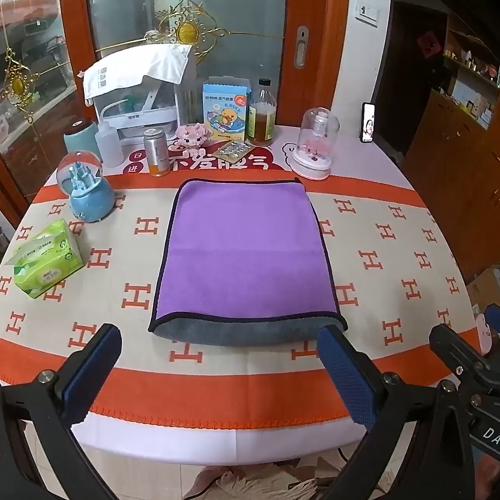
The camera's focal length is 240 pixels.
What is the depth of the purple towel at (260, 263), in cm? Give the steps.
Real size ~ 29.7 cm
Edge pixels: (161, 262), (330, 264)
Apparent size = sqrt((330 - 161)**2 + (264 - 262)**2) = 169 px
Depth = focal length * real size / apparent size = 240 * 29.7 / 169 = 42.2 cm
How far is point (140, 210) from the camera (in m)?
0.474
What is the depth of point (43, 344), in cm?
31.0
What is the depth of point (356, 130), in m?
0.697
